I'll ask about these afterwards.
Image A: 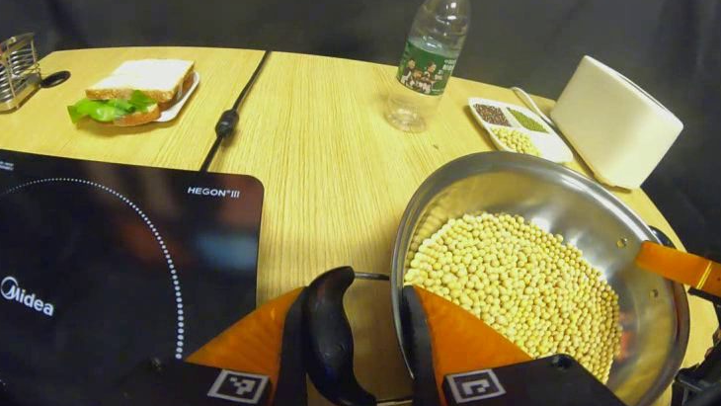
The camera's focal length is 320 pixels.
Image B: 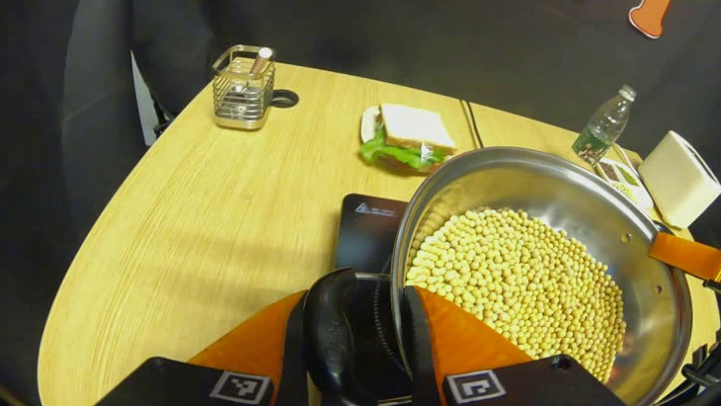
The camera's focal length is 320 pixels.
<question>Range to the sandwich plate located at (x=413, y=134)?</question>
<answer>0.438 m.</answer>
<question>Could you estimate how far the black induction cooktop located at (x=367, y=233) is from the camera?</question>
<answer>0.305 m.</answer>
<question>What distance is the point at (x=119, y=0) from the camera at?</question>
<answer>0.367 m.</answer>
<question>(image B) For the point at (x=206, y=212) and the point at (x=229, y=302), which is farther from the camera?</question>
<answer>The point at (x=206, y=212).</answer>
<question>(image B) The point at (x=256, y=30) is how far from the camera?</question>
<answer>0.575 m.</answer>
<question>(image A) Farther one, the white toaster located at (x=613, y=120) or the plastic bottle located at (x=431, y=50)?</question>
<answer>The white toaster.</answer>
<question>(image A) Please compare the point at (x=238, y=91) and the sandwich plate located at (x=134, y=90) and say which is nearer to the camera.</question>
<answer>The sandwich plate located at (x=134, y=90).</answer>
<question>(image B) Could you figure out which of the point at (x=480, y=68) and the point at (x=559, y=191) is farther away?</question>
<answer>The point at (x=480, y=68).</answer>
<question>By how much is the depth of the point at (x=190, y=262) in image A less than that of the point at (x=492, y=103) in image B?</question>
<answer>0.539 m.</answer>
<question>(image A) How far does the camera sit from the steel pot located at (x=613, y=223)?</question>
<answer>0.236 m.</answer>
